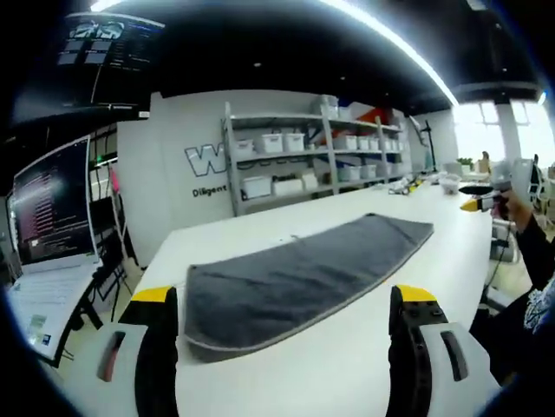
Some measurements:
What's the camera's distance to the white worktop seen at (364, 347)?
About 16.2 centimetres.

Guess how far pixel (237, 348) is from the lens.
About 18.9 centimetres.

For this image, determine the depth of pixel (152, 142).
About 204.6 centimetres.

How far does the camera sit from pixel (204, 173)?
About 253.0 centimetres.

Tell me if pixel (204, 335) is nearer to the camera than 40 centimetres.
Yes.

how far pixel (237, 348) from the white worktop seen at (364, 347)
About 16.6 centimetres.

